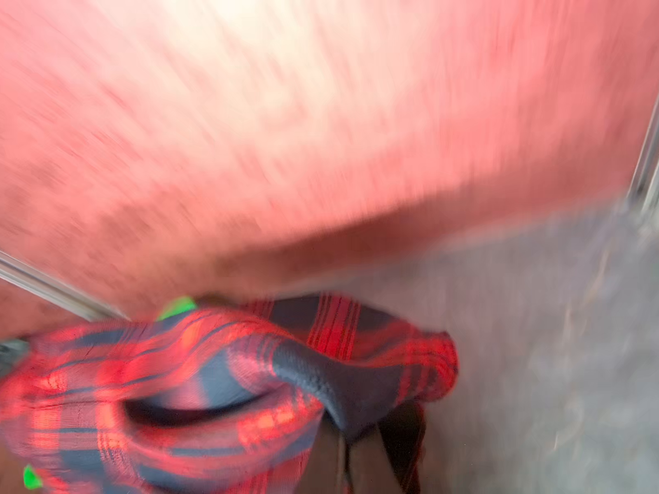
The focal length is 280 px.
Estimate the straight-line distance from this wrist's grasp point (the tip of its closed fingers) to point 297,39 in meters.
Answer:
0.348

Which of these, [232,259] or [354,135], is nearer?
[354,135]

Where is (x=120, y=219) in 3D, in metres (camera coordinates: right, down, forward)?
(-0.389, -0.049, 0.538)

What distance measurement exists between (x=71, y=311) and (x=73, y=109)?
1.868ft

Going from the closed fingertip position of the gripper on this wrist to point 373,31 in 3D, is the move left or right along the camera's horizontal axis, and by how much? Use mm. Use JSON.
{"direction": "right", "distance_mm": 46}

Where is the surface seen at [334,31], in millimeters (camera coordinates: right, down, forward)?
(6, -226, 306)

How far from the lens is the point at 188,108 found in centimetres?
37.6

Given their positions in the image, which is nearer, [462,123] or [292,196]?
[462,123]

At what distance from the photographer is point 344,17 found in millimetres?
297

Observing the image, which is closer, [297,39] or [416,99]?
[297,39]

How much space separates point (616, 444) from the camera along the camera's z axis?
279 mm

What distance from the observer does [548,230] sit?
0.443 meters

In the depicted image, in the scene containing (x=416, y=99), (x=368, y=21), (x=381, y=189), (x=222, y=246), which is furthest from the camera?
(x=222, y=246)

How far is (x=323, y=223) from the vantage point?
1.684 ft

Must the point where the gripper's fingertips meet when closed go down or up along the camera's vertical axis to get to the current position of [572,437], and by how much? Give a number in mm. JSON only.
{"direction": "down", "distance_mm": 149}

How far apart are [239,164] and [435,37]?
307mm

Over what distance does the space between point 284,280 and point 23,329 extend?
1.973 feet

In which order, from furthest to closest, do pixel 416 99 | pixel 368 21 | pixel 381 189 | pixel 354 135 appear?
pixel 381 189 > pixel 354 135 > pixel 416 99 > pixel 368 21

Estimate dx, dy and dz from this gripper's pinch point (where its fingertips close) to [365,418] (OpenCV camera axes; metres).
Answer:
(0.007, -0.005, -0.019)

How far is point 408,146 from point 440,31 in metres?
0.133

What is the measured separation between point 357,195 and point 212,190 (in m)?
0.243

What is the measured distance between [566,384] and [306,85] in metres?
0.468

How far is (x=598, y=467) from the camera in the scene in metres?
0.278

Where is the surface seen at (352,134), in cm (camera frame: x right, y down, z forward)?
(3.3, -14.9, 38.9)

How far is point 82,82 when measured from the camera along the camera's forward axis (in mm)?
362

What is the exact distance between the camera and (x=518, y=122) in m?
0.364

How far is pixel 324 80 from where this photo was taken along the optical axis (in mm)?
341
